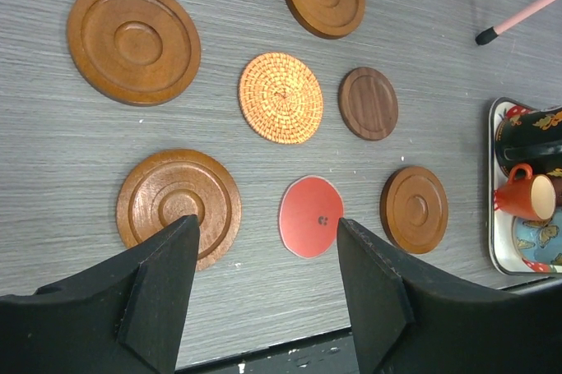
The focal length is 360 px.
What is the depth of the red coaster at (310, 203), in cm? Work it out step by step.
Actual size: about 8.7 cm
Opposite edges: (297, 254), (321, 177)
Size in pixels = sqrt((321 - 297)^2 + (254 - 177)^2) = 81 px
Distance from the camera = focal length * actual size / size in pixels = 360 * 8.7 / 81 = 38.7 cm
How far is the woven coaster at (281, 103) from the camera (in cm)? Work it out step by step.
Actual size: about 9.5 cm
Opposite edges: (281, 53), (281, 142)
Size in pixels = 142 - 53 = 89 px
Distance from the camera = focal length * actual size / size in pixels = 360 * 9.5 / 89 = 38.4 cm
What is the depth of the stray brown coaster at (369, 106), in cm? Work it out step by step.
Actual size: about 8.9 cm
Opposite edges: (368, 67), (368, 140)
Size in pixels = 140 - 67 = 73 px
Distance from the camera = focal length * actual size / size in pixels = 360 * 8.9 / 73 = 43.9 cm
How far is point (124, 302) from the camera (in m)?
0.075
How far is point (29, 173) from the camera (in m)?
0.270
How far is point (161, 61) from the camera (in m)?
0.316
